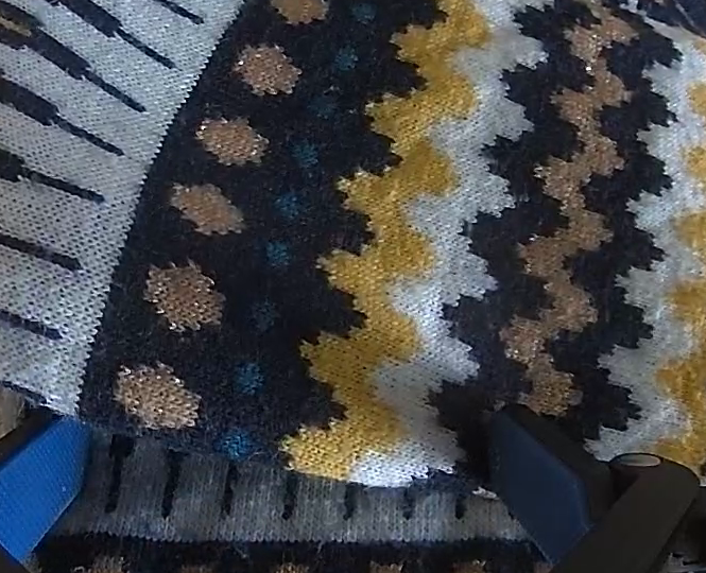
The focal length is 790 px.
Operator: Find the real distance, not the image one, between the surface at (518, 216) and the surface at (656, 23). Answer in cm. Number only.
Robot: 7.4
Operator: In this picture, how far from the camera is the surface at (58, 107), in cm? Number only.
Robot: 13.0
Operator: I need to know which is nearer the camera, the surface at (338, 458) or the surface at (518, 216).
Robot: surface at (338, 458)
Operator: How far from the camera would you say the surface at (527, 318) is, in cm? Number only.
Robot: 15.0
Operator: In this picture, how far from the camera is the surface at (118, 241), in cm? Number only.
Robot: 12.8
Operator: Need depth of the surface at (281, 332) from the camera. Answer in cm. Number only.
Robot: 13.4
Operator: Let me know the depth of the surface at (656, 23). Answer in cm. Number only.
Robot: 18.3
